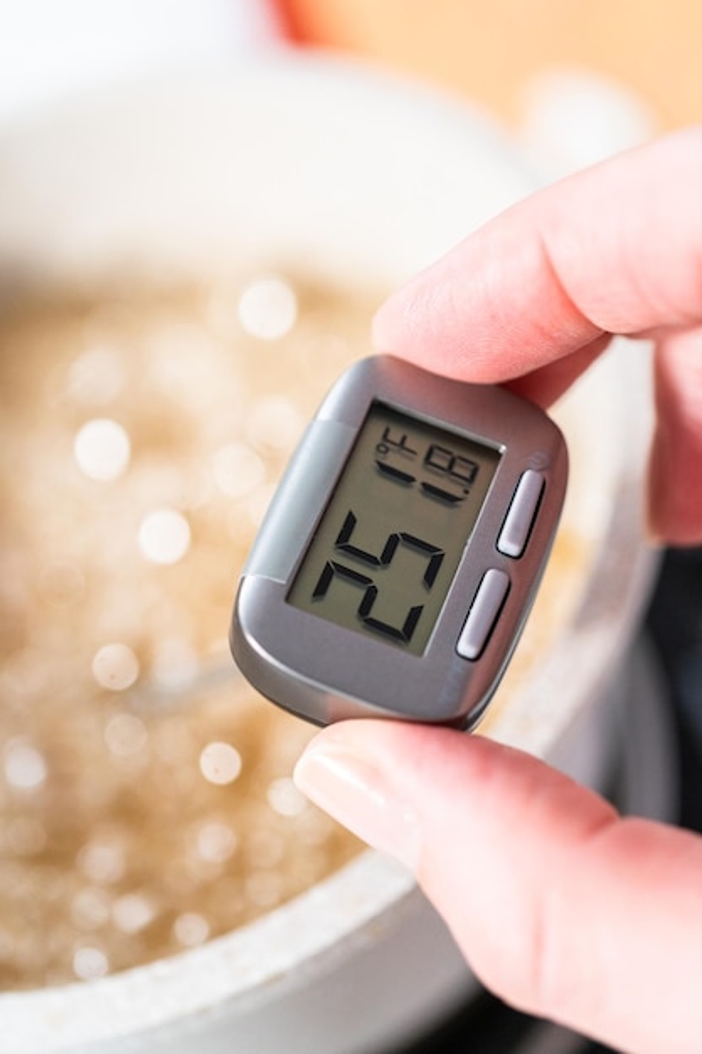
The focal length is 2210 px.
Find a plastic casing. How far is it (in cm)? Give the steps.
Pixel: (359, 659)
Opposite edges: (308, 719), (490, 386)
Span in pixels = √((490 − 308)² + (719 − 386)²) = 379 px
Physical span ≈ 4.0 cm
Depth = focal length × physical span ÷ span in pixels = 2210 × 4.0 ÷ 379 = 23.3 cm
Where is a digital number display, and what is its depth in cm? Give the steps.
Pixel: (394, 527)
Opposite edges: (351, 628), (438, 430)
Span in pixels = √((438 − 351)² + (628 − 430)²) = 216 px
Physical span ≈ 2.4 cm
Depth = focal length × physical span ÷ span in pixels = 2210 × 2.4 ÷ 216 = 24.6 cm
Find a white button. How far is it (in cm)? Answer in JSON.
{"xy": [483, 613], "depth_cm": 23.2}
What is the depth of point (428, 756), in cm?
22.2
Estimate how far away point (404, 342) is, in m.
0.249
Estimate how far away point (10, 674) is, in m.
0.297
